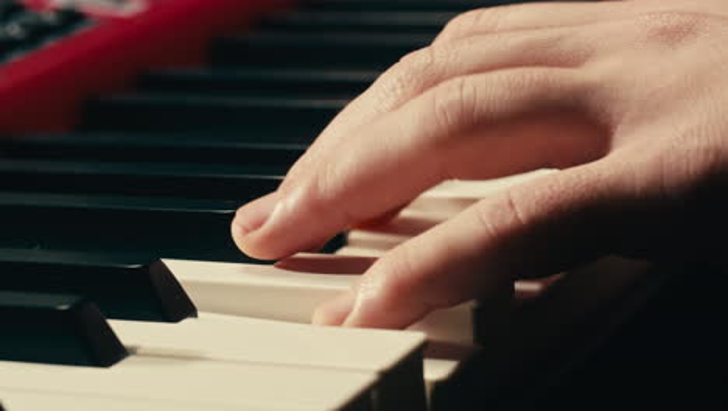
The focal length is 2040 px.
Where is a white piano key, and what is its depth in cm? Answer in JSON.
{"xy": [293, 295], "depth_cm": 33.2}
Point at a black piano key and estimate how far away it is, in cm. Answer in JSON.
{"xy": [213, 115], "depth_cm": 43.8}
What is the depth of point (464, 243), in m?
0.33
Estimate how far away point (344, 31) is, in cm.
49.7
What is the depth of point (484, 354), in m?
0.33
